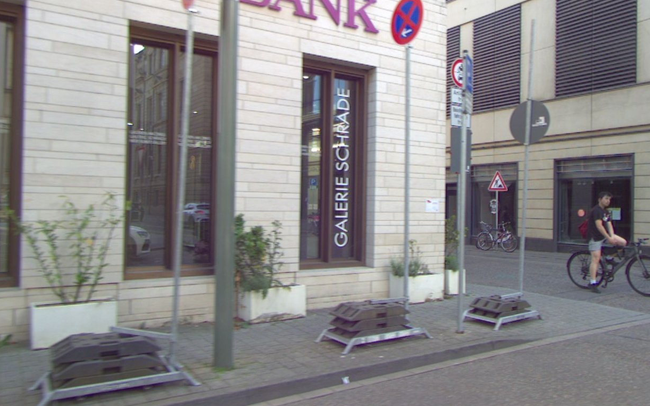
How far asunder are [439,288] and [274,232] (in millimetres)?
2992

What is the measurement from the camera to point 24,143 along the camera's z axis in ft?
18.3

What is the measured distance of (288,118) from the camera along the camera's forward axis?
7335 millimetres

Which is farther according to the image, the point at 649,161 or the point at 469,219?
the point at 469,219

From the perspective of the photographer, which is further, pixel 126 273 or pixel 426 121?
pixel 426 121

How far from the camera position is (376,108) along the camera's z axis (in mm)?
8190

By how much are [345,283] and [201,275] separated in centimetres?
221

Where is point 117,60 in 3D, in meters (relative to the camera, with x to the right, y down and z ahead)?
(-2.43, -1.60, 6.05)

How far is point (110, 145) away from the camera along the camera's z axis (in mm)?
6081

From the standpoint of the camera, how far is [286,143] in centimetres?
733

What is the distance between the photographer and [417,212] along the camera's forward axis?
867 cm

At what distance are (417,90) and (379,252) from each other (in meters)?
2.64

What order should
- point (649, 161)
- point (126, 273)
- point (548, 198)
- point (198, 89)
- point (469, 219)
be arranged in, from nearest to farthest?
point (126, 273) → point (198, 89) → point (649, 161) → point (548, 198) → point (469, 219)

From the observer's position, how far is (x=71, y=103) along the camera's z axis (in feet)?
19.2

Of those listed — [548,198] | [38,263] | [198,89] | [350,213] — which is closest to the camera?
[38,263]

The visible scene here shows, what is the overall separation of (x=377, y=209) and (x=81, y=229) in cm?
427

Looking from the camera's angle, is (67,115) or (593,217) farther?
(593,217)

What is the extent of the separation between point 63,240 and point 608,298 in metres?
8.09

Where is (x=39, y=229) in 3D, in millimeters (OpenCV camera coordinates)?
(-3079, 273, 5603)

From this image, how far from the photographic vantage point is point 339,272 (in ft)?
25.6

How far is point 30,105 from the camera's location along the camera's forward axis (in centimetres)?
560

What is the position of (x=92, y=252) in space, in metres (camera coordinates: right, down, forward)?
(-2.65, 0.53, 5.92)

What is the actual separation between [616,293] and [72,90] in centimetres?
902
